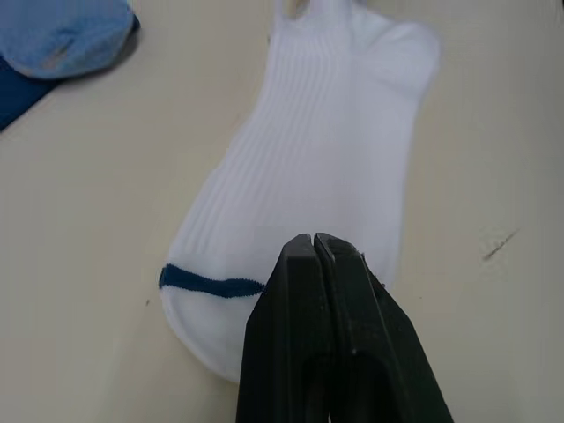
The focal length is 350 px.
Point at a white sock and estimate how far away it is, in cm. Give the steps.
Position in the image: (315, 162)
Edges: (223, 158), (400, 235)
Size in pixels = √((400 − 223)² + (235 − 158)²) = 193 px
Physical size ≈ 8.6 cm
Depth = focal length × physical size / size in pixels = 350 × 8.6 / 193 = 15.6 cm
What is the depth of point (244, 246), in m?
0.14
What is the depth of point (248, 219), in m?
0.14
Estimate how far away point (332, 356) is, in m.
0.06
